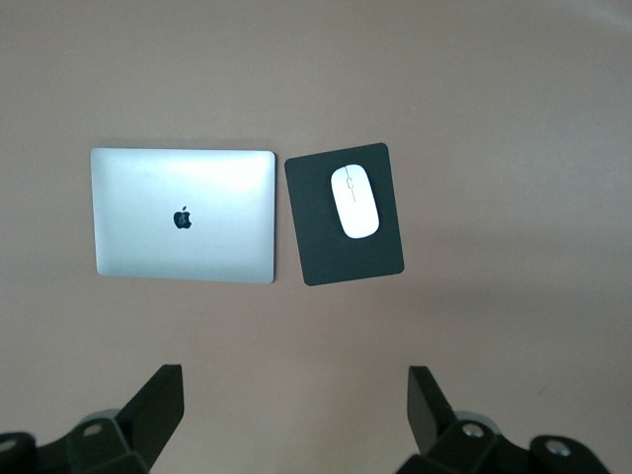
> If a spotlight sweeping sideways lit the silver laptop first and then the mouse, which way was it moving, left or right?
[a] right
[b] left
[a] right
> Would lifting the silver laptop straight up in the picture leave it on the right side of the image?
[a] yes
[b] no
[b] no
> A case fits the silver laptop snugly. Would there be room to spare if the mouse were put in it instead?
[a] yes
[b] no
[a] yes
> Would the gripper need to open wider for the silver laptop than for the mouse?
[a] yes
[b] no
[a] yes
